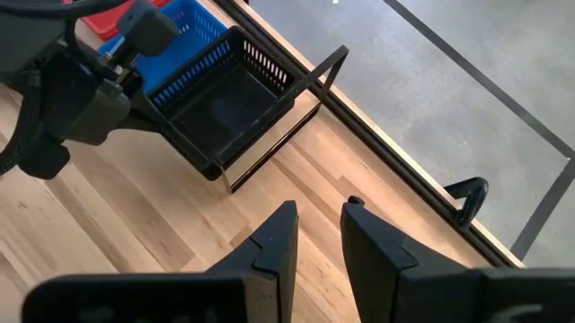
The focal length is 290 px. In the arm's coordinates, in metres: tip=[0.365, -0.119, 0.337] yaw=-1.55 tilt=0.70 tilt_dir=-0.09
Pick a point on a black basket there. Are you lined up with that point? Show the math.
Black basket there: pixel (216, 99)
Going straight down, the gripper lands at: (279, 250)
Offset right in the image ≈ -0.104 m
Offset up in the image ≈ 0.222 m
Image right, in the arm's axes = (cos(yaw), sin(yaw)) = (cos(-1.55), sin(-1.55)) = (0.021, -1.000)
Image up, in the arm's axes = (-sin(yaw), cos(yaw)) = (1.000, 0.021)
Move = offset right · image right + offset up · image up = -0.104 · (0.021, -1.000) + 0.222 · (1.000, 0.021) = (0.220, 0.109) m
New position = tip + move = (0.365, -0.119) + (0.220, 0.109) = (0.585, -0.010) m
Length of the move = √(0.220² + 0.109²) = 0.246 m
Lined up (within 0.02 m)? 0.246 ≥ 0.02, so no
